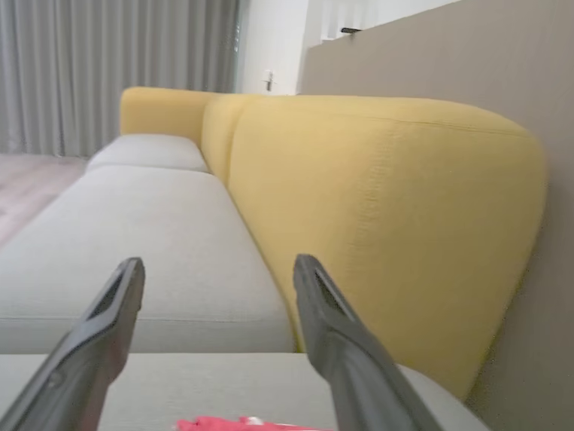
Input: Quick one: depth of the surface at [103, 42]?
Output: Around 3051 mm.
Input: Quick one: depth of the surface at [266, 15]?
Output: Around 2357 mm.
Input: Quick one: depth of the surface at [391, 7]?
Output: Around 1577 mm.
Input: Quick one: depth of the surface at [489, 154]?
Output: Around 548 mm.
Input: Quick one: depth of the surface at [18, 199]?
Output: Around 1875 mm.
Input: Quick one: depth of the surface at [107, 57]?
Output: Around 3092 mm.
